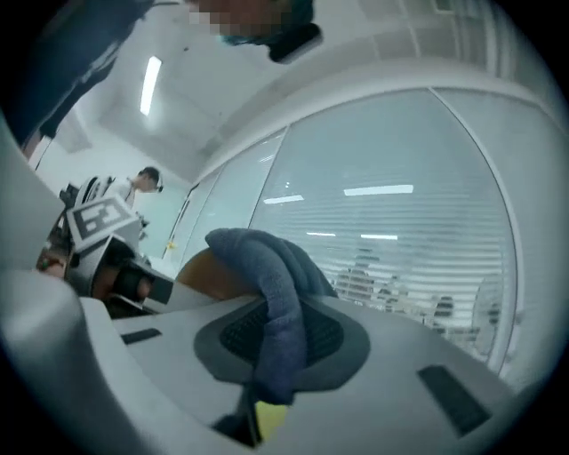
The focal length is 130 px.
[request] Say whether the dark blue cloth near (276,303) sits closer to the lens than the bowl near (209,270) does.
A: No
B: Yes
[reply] B
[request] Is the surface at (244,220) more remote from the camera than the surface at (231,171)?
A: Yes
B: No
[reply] B
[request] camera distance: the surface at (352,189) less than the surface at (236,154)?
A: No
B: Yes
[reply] B
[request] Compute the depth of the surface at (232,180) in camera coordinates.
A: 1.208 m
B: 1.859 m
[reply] A
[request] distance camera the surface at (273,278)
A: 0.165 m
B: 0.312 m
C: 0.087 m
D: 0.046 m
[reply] C
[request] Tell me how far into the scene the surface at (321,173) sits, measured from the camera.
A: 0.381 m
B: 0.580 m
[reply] B
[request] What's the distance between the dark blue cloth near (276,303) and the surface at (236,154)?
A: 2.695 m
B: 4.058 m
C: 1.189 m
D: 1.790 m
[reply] D
